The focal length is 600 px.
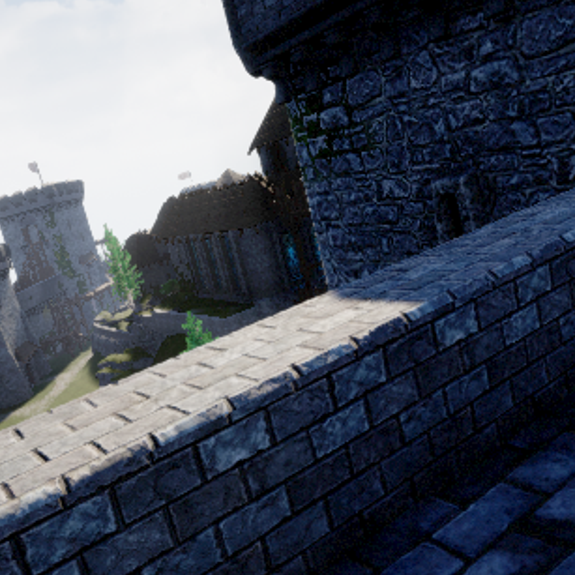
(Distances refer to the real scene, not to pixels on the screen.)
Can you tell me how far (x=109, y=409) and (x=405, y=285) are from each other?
6.41 feet

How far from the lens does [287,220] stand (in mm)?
48014

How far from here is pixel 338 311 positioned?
356 centimetres

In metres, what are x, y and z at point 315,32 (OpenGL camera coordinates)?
(0.45, 4.60, -11.18)

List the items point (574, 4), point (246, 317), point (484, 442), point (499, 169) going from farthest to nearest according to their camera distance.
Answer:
point (246, 317), point (499, 169), point (574, 4), point (484, 442)

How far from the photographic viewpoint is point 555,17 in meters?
8.43

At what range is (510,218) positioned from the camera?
16.9ft

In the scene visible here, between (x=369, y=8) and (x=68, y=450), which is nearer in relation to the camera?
(x=68, y=450)

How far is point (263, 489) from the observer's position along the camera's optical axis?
2.67 metres

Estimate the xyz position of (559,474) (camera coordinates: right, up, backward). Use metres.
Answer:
(1.41, -0.99, -3.28)

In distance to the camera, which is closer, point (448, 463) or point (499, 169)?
point (448, 463)

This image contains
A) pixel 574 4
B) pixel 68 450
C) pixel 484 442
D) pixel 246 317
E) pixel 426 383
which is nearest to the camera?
pixel 68 450

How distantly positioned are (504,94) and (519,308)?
647 cm

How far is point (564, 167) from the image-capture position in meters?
8.93

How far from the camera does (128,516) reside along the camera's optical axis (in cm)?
228

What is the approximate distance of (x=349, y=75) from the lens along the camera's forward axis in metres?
11.2

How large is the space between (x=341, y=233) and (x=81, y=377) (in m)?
61.9

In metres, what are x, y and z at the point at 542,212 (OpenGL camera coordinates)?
(2.01, 0.59, -5.06)

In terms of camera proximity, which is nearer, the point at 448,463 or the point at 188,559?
the point at 188,559

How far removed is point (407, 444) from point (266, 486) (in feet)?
2.97

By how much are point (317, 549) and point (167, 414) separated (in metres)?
1.02

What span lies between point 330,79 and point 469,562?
10.4 metres

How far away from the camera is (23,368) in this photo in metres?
68.1
